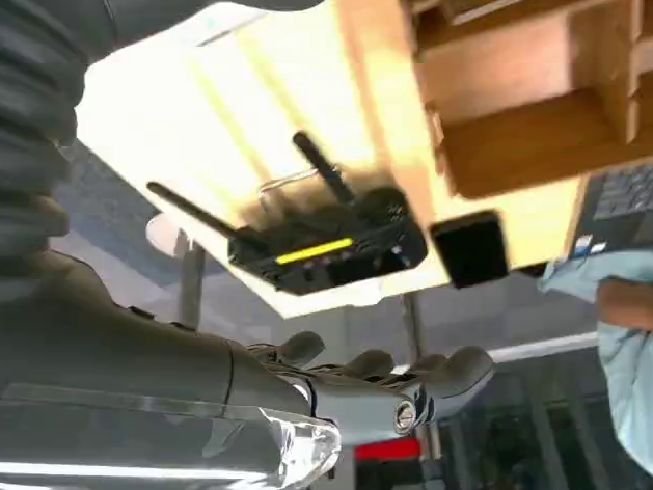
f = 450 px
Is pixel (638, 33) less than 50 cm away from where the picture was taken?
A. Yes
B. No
A
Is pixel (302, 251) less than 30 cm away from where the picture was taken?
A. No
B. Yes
A
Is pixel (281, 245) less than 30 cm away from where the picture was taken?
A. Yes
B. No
B
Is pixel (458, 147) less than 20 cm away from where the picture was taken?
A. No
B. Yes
A
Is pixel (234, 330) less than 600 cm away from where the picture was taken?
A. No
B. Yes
B
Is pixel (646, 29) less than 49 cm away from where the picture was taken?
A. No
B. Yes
B
